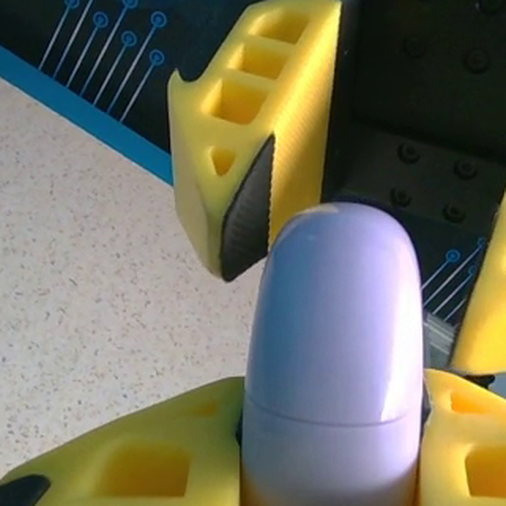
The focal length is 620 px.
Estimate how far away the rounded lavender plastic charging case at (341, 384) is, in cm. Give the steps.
True size ≈ 1.9 cm
Edge pixels: (245, 384), (423, 384)
Size in pixels = 423 - 245 = 178 px
Distance = focal length · true size / size in pixels = 620 · 1.9 / 178 = 6.6 cm
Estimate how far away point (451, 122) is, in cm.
16.3
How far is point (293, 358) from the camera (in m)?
0.063
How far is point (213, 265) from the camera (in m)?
0.108
